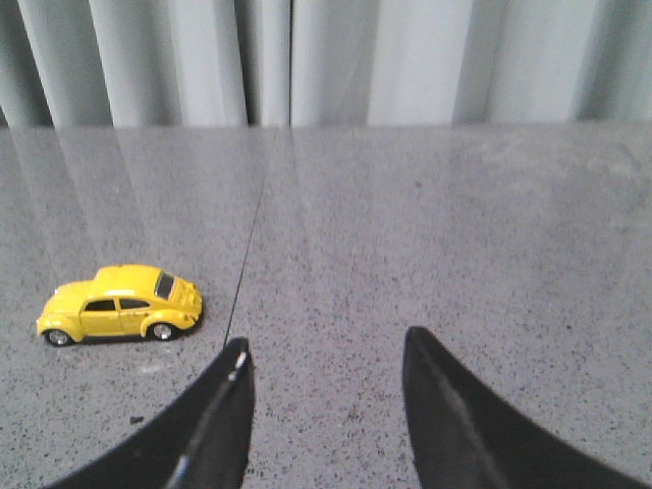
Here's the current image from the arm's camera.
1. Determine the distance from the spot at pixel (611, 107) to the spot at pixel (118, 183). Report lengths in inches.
25.9 in
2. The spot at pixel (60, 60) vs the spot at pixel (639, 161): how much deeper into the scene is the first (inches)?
3.7 in
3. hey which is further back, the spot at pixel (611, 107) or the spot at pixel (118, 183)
the spot at pixel (611, 107)
